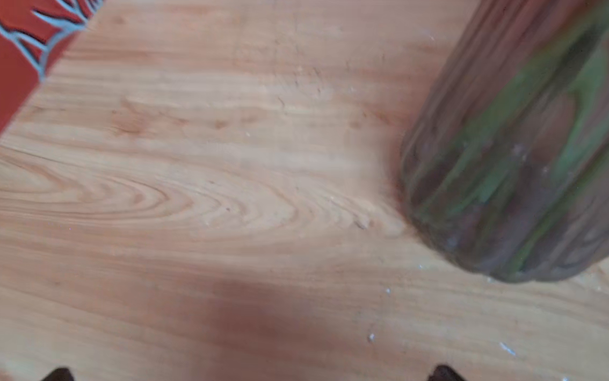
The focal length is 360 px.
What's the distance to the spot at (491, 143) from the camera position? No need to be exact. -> ~0.15m
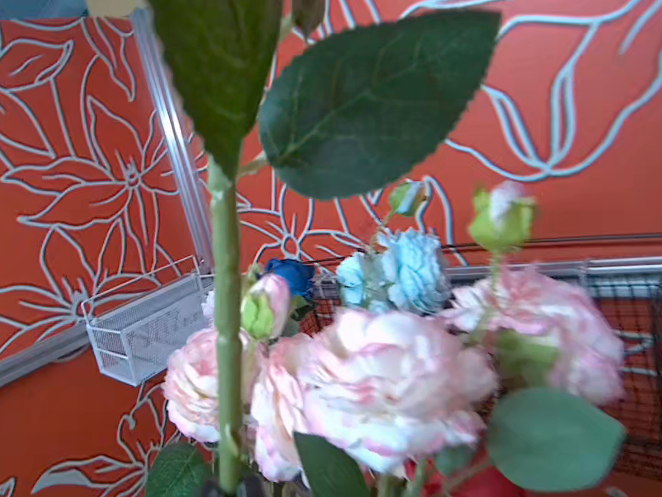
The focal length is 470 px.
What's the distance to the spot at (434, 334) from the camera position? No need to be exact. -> ~0.19m
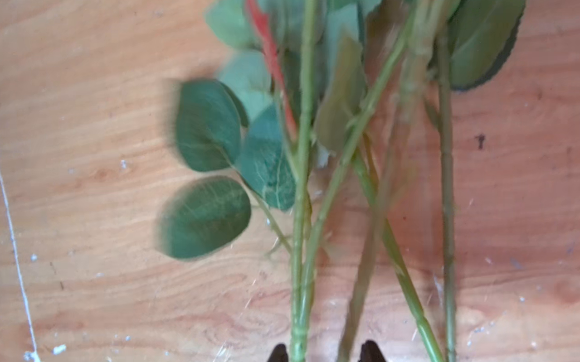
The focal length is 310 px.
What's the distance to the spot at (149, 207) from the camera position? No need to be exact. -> ~0.17m
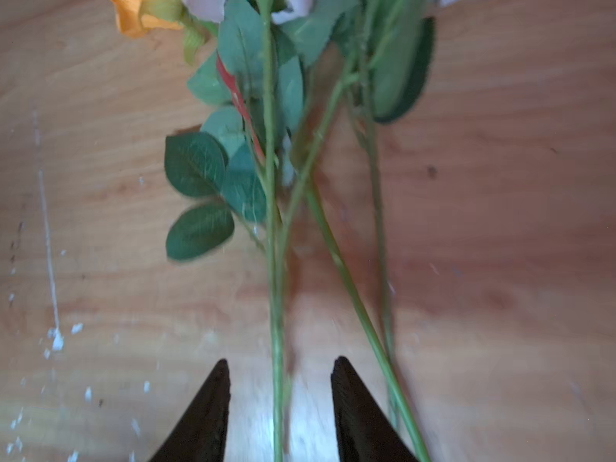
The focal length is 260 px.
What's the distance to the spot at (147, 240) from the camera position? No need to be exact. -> ~0.16m
